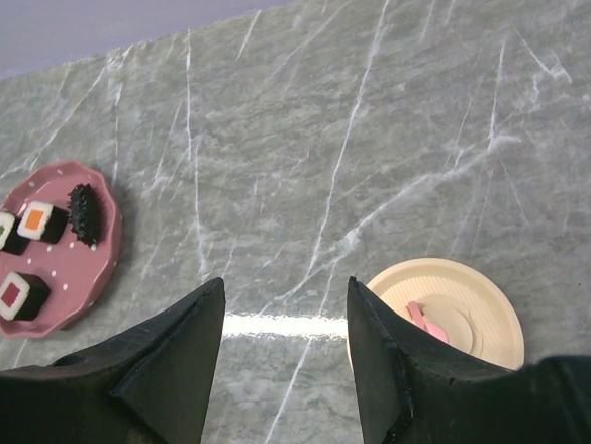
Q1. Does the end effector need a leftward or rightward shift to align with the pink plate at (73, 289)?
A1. Left

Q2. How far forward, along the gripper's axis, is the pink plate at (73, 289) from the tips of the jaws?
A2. 13.8 cm

